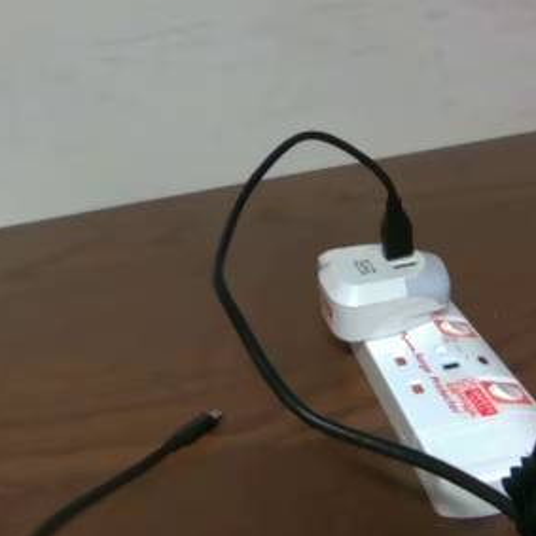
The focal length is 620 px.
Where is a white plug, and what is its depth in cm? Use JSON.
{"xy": [381, 296], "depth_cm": 33.0}
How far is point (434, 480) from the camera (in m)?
0.27
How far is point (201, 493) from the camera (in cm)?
30.3
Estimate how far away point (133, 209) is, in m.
0.60
